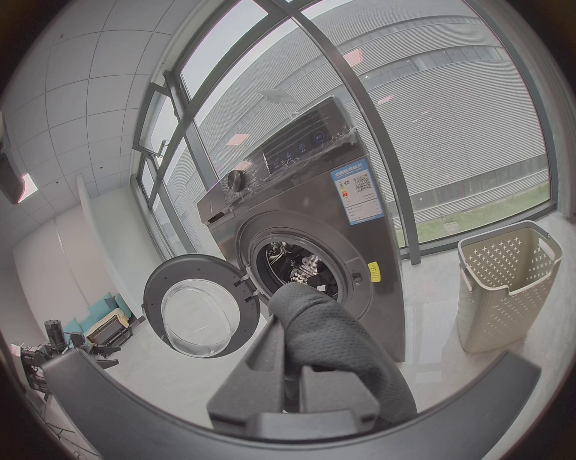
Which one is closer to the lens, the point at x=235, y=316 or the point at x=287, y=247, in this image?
the point at x=235, y=316
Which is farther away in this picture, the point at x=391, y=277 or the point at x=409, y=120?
the point at x=409, y=120
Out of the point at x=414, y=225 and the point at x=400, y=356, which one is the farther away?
the point at x=414, y=225
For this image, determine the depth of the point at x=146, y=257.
roughly 110.2 inches
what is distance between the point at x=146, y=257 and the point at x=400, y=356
roughly 173.8 inches
